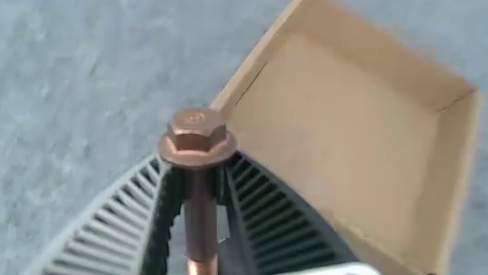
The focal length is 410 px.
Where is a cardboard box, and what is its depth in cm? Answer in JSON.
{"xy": [364, 125], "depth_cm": 31.0}
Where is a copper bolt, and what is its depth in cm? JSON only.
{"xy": [197, 143], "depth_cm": 10.7}
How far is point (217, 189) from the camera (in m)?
0.117
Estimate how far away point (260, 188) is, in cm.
10.4
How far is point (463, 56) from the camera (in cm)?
38.1
